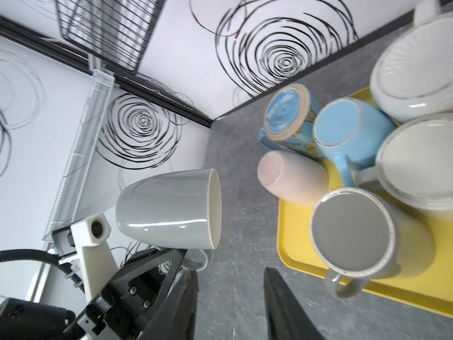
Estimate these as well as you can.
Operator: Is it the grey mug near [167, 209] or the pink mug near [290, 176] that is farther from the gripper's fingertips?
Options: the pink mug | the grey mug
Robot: the pink mug
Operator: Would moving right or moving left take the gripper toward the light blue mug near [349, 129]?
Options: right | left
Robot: right
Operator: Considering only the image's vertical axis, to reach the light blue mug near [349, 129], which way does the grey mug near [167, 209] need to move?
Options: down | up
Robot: up
